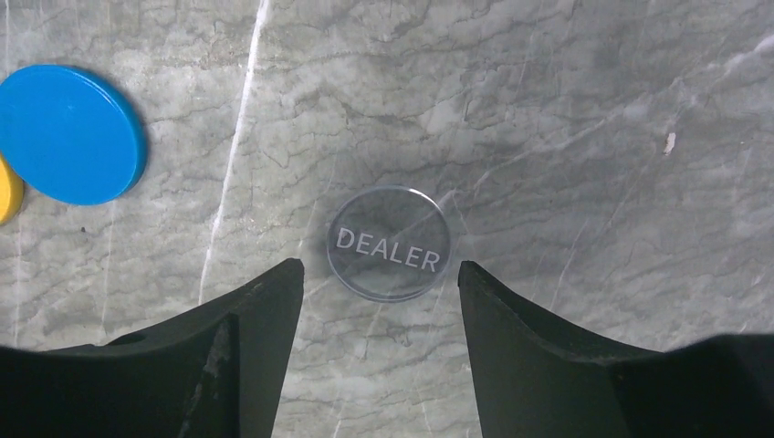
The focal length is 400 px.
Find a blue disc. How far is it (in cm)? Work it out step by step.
Pixel: (68, 135)
Endpoints: (74, 67), (74, 203)
Apparent size = 203 - 67 = 136 px
Real size: about 5.0 cm
Distance from the camera = focal length * real size / apparent size = 400 * 5.0 / 136 = 14.7 cm
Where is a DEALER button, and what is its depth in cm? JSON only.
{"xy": [390, 243], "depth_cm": 16.2}
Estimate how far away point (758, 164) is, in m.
0.153
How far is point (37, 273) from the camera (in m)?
0.165
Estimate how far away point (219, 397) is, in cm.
7.9
